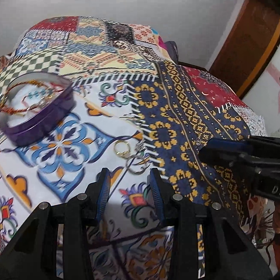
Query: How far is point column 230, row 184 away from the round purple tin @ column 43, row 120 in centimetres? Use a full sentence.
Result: A string stretched from point column 230, row 184 to the round purple tin @ column 43, row 120 would measure 24.3 cm.
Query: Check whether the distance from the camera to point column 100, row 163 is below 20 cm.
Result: yes
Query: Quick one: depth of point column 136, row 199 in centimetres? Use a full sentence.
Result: The photo places point column 136, row 199 at a depth of 11.7 cm.
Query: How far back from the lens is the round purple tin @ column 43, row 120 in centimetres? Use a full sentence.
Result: Along the camera's viewing axis, the round purple tin @ column 43, row 120 is 10.9 cm out.
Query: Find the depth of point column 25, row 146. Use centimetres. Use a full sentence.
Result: The depth of point column 25, row 146 is 10.3 cm.
